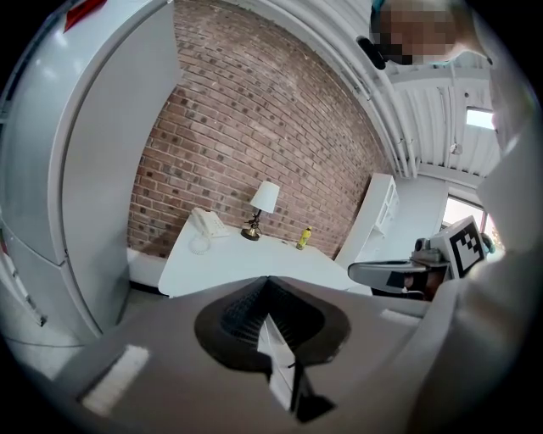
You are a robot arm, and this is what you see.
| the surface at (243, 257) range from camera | 22.2 in |
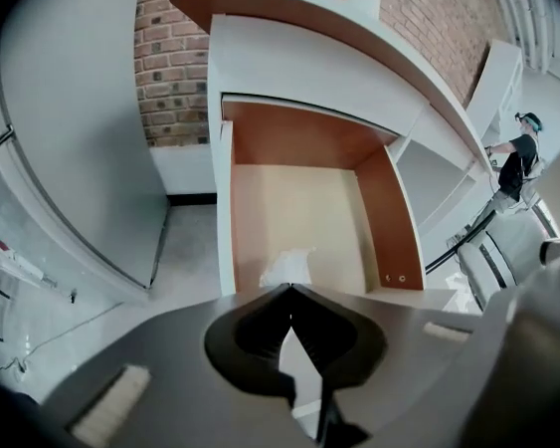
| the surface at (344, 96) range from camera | 5.2 in |
